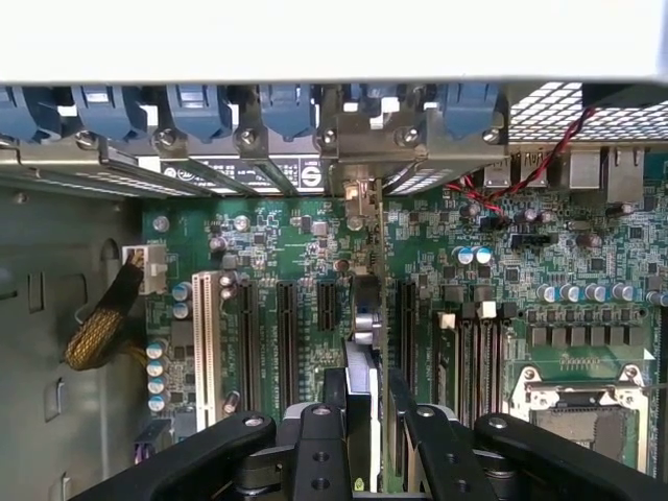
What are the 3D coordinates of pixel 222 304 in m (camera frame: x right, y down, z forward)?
(-0.057, 0.025, 0.212)

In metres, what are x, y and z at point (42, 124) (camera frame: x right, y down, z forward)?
(-0.066, -0.030, 0.092)

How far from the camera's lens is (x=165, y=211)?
8.35 inches

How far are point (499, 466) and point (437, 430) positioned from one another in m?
0.016

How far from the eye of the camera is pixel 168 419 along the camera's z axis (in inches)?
8.41

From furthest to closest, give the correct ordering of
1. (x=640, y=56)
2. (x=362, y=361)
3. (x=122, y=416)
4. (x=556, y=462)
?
(x=122, y=416)
(x=362, y=361)
(x=556, y=462)
(x=640, y=56)

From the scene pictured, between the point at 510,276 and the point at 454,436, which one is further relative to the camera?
the point at 510,276

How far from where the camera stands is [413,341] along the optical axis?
0.213 m

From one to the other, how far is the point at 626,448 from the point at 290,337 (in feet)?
0.630

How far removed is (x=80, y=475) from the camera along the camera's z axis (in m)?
0.169

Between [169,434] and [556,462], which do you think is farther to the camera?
[169,434]

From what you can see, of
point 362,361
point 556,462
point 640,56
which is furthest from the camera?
point 362,361

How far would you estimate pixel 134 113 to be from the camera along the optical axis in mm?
93

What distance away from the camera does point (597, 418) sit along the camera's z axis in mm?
218

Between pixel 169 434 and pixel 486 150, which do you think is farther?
pixel 169 434

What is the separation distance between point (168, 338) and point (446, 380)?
5.79 inches

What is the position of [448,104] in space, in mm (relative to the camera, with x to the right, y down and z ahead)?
(25, -33, 90)

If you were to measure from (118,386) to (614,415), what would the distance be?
0.842 feet

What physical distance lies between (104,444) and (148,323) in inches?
2.31

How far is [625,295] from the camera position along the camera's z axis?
20.8 cm

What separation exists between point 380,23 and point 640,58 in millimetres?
40

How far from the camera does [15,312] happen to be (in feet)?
0.447

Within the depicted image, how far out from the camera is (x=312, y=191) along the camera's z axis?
202 mm
